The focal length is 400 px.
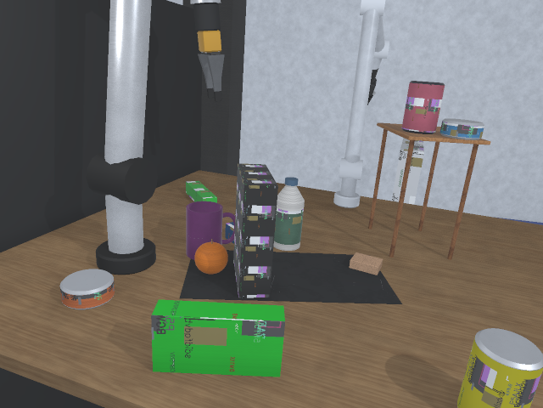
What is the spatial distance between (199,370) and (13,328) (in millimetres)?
305

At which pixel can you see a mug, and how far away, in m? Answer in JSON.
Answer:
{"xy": [205, 225], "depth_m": 0.838}

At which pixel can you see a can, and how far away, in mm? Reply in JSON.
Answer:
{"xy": [461, 129], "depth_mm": 844}

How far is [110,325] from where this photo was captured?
0.637 metres

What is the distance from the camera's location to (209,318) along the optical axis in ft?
1.713

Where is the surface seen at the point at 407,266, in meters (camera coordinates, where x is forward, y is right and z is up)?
(0.910, 0.308, -0.141)

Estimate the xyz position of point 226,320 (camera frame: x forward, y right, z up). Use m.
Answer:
(0.523, -0.059, -0.152)

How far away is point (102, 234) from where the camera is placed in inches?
37.82

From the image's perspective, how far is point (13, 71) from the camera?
798 mm

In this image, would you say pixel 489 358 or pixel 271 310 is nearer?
pixel 489 358

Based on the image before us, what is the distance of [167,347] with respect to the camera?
0.535 meters

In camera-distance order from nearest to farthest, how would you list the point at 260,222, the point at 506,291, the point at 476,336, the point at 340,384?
the point at 476,336, the point at 340,384, the point at 260,222, the point at 506,291

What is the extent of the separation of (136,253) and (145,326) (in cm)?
20.0

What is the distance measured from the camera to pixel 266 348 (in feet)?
1.766

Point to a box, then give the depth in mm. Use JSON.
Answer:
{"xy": [366, 263], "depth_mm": 860}

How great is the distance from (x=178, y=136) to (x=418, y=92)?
845mm

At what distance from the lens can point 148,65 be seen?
3.918 feet

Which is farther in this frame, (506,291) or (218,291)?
(506,291)

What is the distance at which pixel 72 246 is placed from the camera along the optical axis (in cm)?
89.0

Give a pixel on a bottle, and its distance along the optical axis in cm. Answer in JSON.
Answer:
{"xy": [288, 217], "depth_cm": 91.7}

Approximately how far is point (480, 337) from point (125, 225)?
62.1 cm
